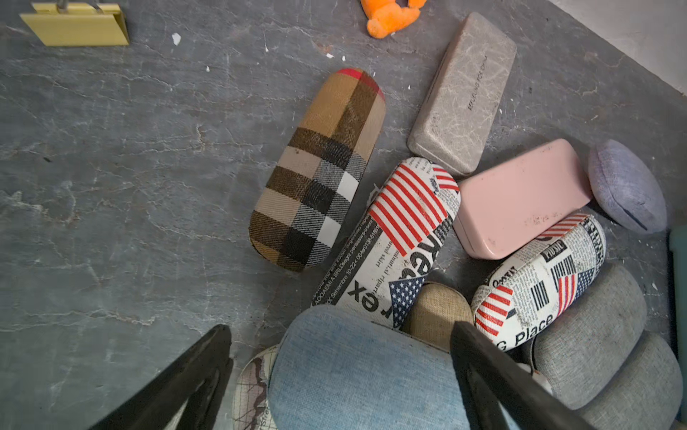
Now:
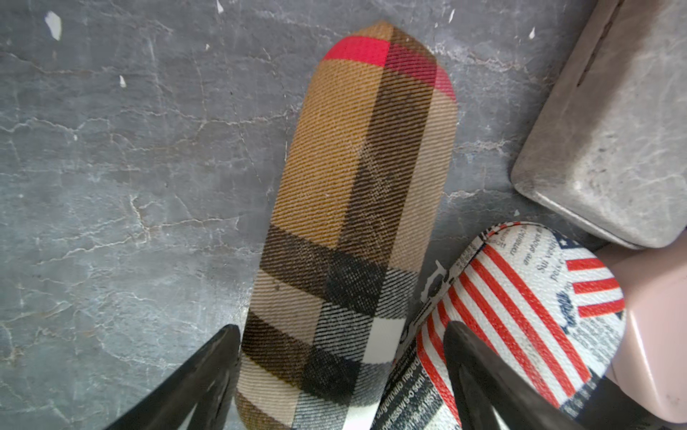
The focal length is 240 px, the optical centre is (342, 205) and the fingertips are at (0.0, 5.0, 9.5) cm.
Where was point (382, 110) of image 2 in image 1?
[357, 92]
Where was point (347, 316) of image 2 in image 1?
[332, 167]
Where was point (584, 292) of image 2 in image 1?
[441, 179]
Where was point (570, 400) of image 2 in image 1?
[440, 225]
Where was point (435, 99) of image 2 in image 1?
[377, 97]
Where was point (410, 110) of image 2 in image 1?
[368, 96]
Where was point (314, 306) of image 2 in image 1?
[316, 161]
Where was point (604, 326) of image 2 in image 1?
[450, 193]
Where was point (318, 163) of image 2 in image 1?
[327, 104]
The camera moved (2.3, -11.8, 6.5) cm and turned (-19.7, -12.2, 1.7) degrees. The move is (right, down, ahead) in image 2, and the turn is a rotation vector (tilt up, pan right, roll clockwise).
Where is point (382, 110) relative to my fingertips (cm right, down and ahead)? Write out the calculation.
Same point in image 1: (357, 92)
Lens distortion: small, but non-square pixels can throw off triangulation
Depth by eye ~ 7.7 cm
Right of the camera ~ 1.3 cm
Down from the camera ~ -2.8 cm
From the fingertips = (right, down, depth) - fingertips = (1.3, -2.8, 7.7) - (0.0, 5.0, 9.5) = (1.3, -7.8, -1.8) cm
Is that point where the fingertips would close? no
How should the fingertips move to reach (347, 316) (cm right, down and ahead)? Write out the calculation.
Same point in image 1: (332, 167)
Lens distortion: small
Corrected for the turn = (332, 167) rotated by (19.7, 12.2, -1.7) degrees = (383, 72)
Parallax in y = 72 - 316 = -244 px
Pixels from centre = 72 - 205 = -133 px
Depth = (focal length * move down - pixels from centre * move ahead) / parallax = (240 * (-11.8) - (-133) * 6.5) / (-244) = (-2832 - (-864.5)) / (-244) = -1967.5 / (-244) = 8.1 cm
Right of the camera ~ 0.2 cm
Down from the camera ~ 3.5 cm
From the fingertips = (right, down, depth) - fingertips = (0.2, 3.5, 8.1) - (0.0, 5.0, 9.5) = (0.2, -1.5, -1.4) cm
Is that point where the fingertips would close? no
